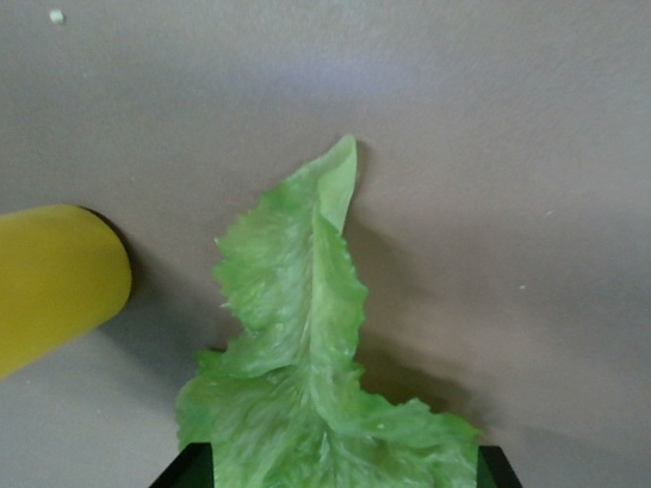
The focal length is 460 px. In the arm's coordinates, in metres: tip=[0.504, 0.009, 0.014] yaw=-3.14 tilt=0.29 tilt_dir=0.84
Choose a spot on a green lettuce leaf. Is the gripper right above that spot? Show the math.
Green lettuce leaf: at (311, 431)
Where the gripper would land: (355, 439)
Offset right in the picture: about -0.016 m
Offset up in the picture: about 0.003 m
Picture right, in the arm's axes = (cos(yaw), sin(yaw)) = (cos(-3.14), sin(-3.14)) = (-1.000, -0.002)
Picture up, in the arm's axes = (-sin(yaw), cos(yaw)) = (0.002, -1.000)
Move = offset right * picture right + offset up * picture up = -0.016 * (-1.000, -0.002) + 0.003 * (0.002, -1.000) = (0.016, -0.003) m
Goal = tip + move = (0.504, 0.009) + (0.016, -0.003) = (0.520, 0.006) m
Length of the move = sqrt(0.016^2 + (-0.003)^2) = 0.016 m
Lined up (within 0.02 m)? 0.016 < 0.02, so yes
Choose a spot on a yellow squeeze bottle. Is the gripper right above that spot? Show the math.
Yellow squeeze bottle: at (49, 288)
Where the gripper would land: (355, 439)
Offset right in the picture: about -0.090 m
Offset up in the picture: about 0.064 m
Picture right, in the arm's axes = (cos(yaw), sin(yaw)) = (cos(-3.14), sin(-3.14)) = (-1.000, -0.002)
Picture up, in the arm's axes = (-sin(yaw), cos(yaw)) = (0.002, -1.000)
Move = offset right * picture right + offset up * picture up = -0.090 * (-1.000, -0.002) + 0.064 * (0.002, -1.000) = (0.090, -0.064) m
Goal = tip + move = (0.504, 0.009) + (0.090, -0.064) = (0.594, -0.055) m
Length of the move = sqrt(0.090^2 + (-0.064)^2) = 0.110 m
Lined up (within 0.02 m)? 0.110 >= 0.02, so no
